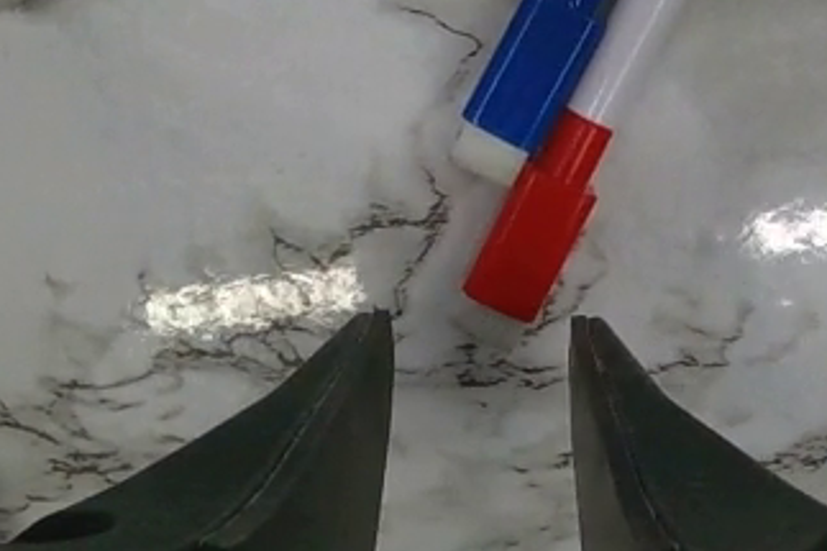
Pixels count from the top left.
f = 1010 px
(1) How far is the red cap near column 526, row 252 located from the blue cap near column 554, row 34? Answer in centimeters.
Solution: 3.4 cm
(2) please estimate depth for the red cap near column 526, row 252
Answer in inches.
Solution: 6.3 in
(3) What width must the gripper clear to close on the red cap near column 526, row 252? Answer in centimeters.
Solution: 1.3 cm
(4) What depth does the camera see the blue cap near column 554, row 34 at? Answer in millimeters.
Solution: 151 mm
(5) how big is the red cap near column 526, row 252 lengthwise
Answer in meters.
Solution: 0.033 m
